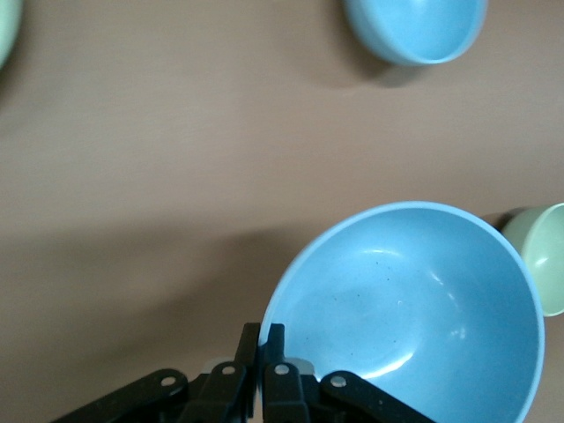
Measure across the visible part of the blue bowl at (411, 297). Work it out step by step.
Physical size ≈ 11.9 cm
Opposite edges: (295, 259), (543, 350)
Size in the image = √((543 − 295)² + (350 − 259)²) = 264 px
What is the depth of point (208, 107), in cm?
27.4
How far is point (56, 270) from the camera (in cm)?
24.1
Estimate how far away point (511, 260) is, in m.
0.151
